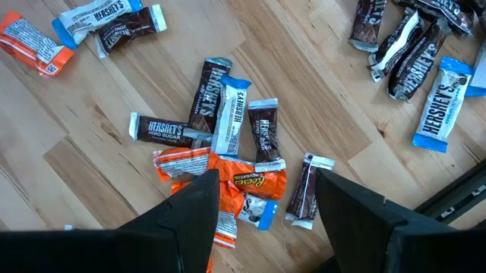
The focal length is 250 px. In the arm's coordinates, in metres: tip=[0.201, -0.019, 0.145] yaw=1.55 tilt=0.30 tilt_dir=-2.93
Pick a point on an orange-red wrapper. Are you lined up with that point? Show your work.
Orange-red wrapper: at (26, 44)
Spot straight below the gripper: (268, 146)
Gap right in the image ~ -0.249 m
Gap up in the image ~ 0.105 m
Image right, in the arm's axes = (cos(yaw), sin(yaw)) = (cos(1.55), sin(1.55)) = (0.021, 1.000)
Image up, in the arm's axes = (-sin(yaw), cos(yaw)) = (-1.000, 0.021)
Move = gap right * image right + gap up * image up = -0.249 * (0.021, 1.000) + 0.105 * (-1.000, 0.021) = (-0.110, -0.247) m
Target = tip + move = (0.201, -0.019) + (-0.110, -0.247) = (0.091, -0.266) m
Length of the move = sqrt((-0.110)**2 + (-0.247)**2) = 0.270 m
Lined up (within 0.02 m)? 0.270 >= 0.02, so no
